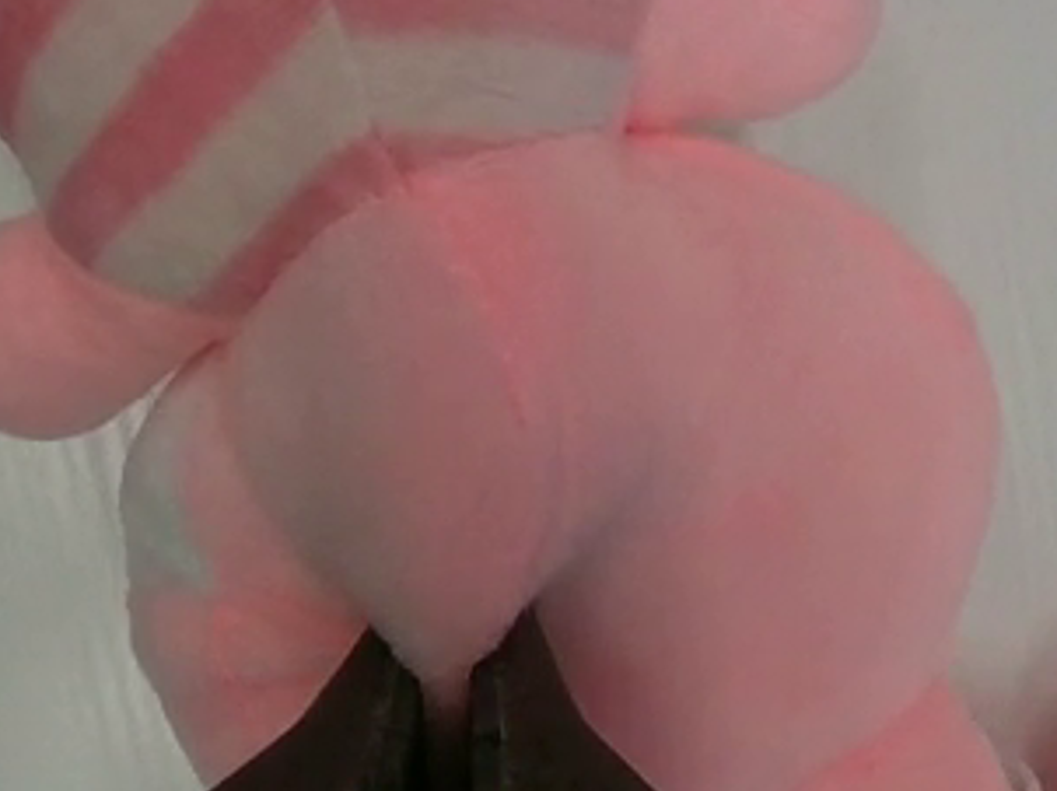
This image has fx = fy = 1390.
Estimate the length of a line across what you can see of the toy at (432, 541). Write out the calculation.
Physical span ≈ 10.2 cm
Opposite edges: (157, 687), (937, 274)
Apparent span = √((937 − 157)² + (687 − 274)²) = 883 px
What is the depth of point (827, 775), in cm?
15.7
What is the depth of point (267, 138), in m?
0.13
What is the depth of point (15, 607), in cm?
25.7
